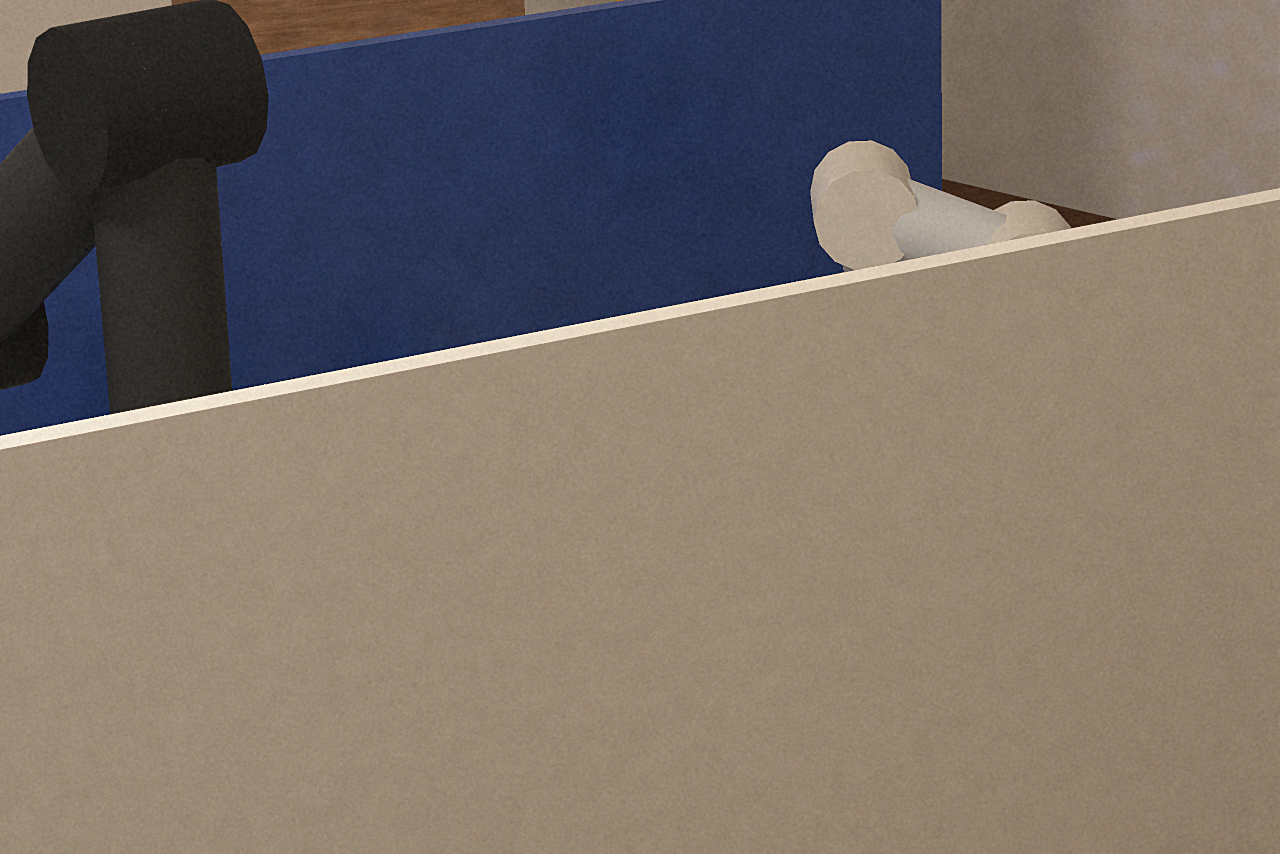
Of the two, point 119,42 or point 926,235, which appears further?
point 926,235

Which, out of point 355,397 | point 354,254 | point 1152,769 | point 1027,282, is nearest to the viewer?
point 355,397

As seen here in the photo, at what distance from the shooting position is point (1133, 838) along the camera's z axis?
2.186 m

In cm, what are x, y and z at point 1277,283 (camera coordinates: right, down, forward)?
(38.9, -8.8, 211.2)

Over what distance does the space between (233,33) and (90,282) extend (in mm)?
788

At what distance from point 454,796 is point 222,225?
42.32 inches

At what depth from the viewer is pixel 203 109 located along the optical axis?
210.2 centimetres

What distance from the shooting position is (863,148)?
2.819 meters

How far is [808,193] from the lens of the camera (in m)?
3.179

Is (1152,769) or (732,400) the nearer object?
(732,400)

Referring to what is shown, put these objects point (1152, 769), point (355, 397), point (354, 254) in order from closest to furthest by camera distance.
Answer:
point (355, 397) < point (1152, 769) < point (354, 254)

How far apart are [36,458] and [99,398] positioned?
1.155 meters

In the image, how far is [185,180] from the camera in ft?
6.961

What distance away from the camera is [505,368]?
1874 millimetres

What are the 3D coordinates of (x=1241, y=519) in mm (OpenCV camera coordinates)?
(374, 58, 2153)

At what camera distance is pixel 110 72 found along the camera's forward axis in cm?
206.9

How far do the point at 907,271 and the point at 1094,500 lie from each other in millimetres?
212

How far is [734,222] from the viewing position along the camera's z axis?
3.151 metres

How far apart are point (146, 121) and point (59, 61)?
0.226ft

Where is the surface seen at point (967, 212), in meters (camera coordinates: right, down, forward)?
(0.261, -0.171, 2.759)

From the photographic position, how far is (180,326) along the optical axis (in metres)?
2.149

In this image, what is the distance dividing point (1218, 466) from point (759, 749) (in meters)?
0.346
